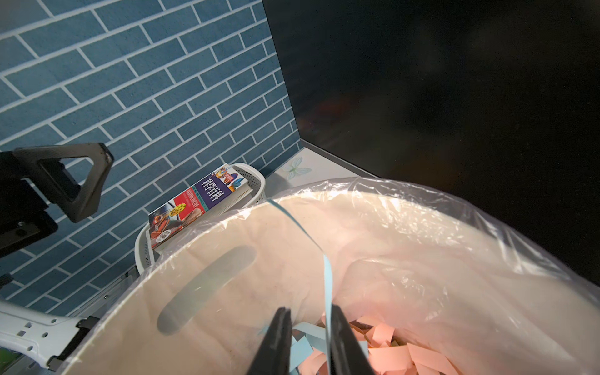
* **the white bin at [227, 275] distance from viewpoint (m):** 0.188
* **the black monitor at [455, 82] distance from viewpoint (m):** 0.165
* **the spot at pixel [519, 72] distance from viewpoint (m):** 0.135
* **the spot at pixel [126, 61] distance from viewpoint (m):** 0.466
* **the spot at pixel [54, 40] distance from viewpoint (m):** 0.398
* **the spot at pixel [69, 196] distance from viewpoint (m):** 0.172
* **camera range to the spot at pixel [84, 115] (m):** 0.457
